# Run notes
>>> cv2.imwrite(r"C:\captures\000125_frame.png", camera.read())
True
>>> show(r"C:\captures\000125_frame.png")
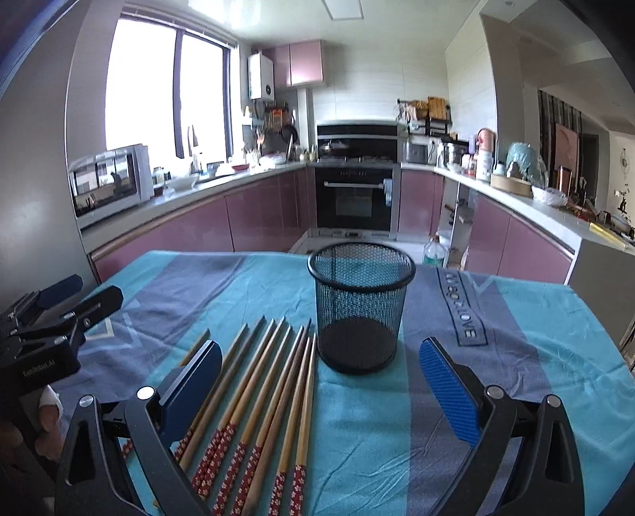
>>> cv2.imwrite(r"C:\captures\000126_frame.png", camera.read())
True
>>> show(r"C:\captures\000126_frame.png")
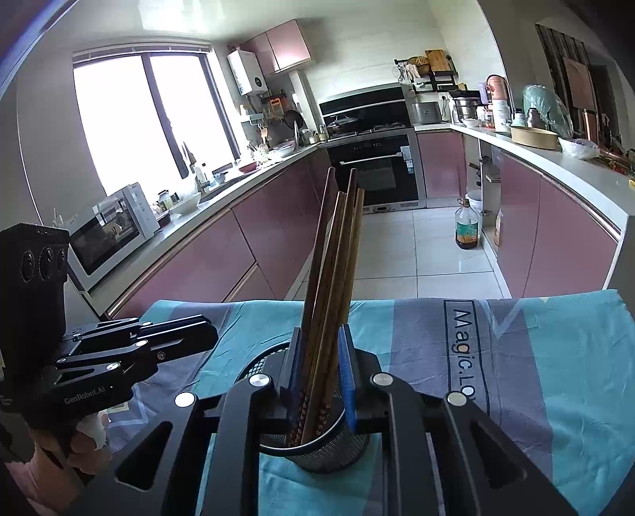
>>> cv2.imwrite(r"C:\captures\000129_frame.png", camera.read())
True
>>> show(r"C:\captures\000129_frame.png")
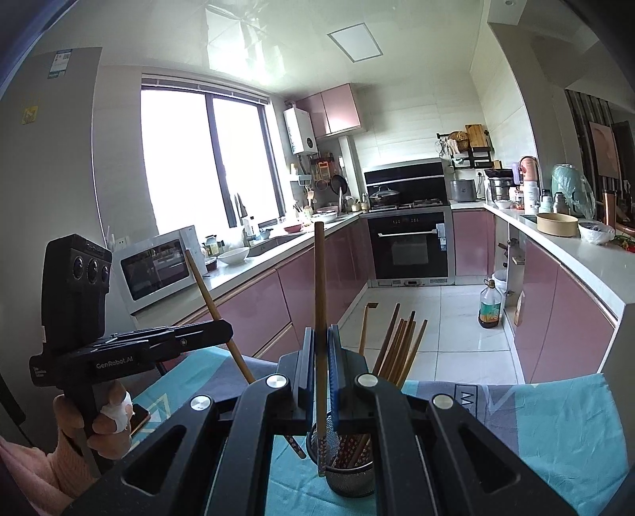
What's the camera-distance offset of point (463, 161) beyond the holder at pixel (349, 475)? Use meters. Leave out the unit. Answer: 1.89
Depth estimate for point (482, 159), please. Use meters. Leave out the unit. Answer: 1.95
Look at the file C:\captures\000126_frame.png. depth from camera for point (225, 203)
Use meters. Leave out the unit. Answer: 1.01
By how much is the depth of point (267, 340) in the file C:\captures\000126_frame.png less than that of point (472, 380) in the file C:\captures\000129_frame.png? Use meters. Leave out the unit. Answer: 0.73
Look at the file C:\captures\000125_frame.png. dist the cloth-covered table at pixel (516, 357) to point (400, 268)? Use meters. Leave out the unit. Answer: 0.17
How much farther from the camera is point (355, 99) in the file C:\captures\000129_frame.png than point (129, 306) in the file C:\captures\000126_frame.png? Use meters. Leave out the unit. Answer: 1.55
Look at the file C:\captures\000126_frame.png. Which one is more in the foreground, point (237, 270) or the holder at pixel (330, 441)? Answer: holder at pixel (330, 441)
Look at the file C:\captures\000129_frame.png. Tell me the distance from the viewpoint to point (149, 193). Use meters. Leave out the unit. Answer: 1.07
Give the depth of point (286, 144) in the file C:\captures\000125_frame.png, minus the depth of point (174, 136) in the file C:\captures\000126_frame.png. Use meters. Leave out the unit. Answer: 1.12
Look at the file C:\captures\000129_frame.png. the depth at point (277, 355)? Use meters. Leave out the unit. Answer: 1.19
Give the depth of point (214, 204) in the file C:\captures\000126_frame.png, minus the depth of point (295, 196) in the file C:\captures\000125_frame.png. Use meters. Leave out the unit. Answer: -1.12
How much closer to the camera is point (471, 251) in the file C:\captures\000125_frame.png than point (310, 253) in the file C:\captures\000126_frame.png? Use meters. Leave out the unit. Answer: 0.73
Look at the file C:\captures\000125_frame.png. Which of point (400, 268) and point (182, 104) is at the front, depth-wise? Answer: point (400, 268)
